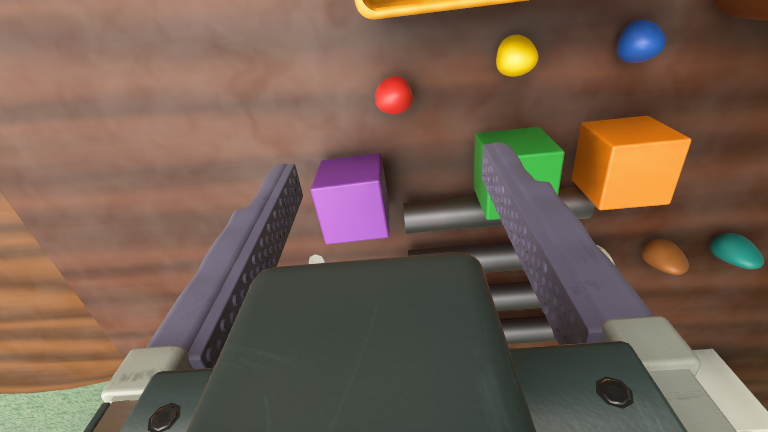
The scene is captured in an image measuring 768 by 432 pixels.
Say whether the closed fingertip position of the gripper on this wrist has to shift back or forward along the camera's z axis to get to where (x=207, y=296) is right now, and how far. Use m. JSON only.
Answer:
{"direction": "back", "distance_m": 0.071}

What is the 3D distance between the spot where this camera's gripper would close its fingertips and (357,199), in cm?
10.5

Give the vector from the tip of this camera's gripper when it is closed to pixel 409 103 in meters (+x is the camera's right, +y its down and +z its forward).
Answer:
(0.015, -0.059, 0.097)

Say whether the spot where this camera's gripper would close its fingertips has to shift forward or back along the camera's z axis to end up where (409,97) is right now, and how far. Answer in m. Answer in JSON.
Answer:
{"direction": "forward", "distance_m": 0.093}

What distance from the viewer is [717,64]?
0.874 feet

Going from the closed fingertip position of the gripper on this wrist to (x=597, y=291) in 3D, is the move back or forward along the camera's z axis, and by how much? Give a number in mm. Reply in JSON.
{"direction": "back", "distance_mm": 84}

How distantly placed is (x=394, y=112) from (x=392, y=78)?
0.074 feet

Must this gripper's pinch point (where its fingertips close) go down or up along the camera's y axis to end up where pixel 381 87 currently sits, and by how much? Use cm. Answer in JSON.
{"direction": "up", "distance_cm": 6.8}

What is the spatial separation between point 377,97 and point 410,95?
2.3 centimetres

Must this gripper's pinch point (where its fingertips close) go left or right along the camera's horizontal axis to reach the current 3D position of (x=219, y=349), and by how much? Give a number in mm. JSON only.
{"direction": "left", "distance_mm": 41}

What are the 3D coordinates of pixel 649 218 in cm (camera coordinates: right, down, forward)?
(23.4, 0.2, 33.5)

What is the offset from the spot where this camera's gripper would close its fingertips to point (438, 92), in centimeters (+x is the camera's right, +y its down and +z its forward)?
(3.8, -7.1, 11.1)

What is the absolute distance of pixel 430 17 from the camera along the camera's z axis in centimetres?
25.2

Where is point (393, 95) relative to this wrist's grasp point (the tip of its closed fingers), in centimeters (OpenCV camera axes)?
(0.4, -6.1, 8.8)

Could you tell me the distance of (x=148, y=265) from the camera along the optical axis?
1.210 feet

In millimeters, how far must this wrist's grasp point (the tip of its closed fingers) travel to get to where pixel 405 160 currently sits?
143

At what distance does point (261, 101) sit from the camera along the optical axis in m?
0.283

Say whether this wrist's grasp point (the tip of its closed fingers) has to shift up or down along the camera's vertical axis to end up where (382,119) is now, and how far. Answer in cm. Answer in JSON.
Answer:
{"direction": "up", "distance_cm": 5.4}

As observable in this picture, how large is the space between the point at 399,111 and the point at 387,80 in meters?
0.022

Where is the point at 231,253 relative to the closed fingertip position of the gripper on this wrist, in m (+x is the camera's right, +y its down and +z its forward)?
(-0.047, 0.031, -0.057)
